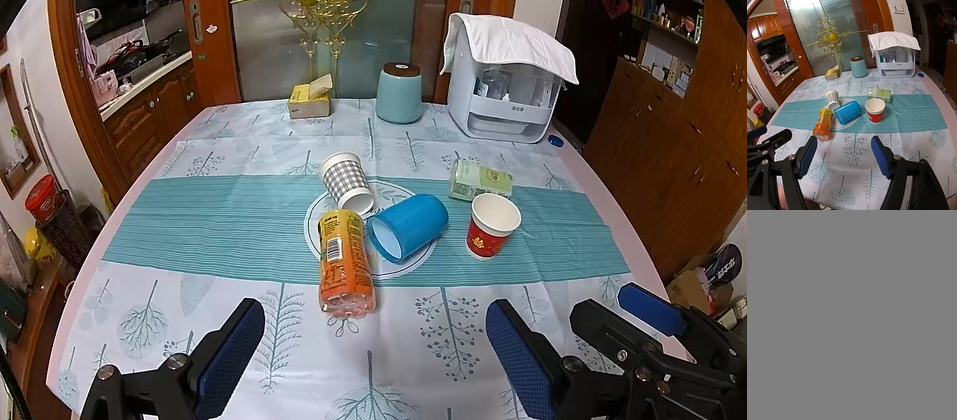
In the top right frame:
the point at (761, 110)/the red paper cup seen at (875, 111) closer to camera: The red paper cup seen at (875, 111).
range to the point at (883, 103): 33.3 cm.
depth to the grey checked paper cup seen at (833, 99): 44.7 cm.
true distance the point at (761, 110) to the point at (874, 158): 156.4 cm.
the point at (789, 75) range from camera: 145.5 cm.
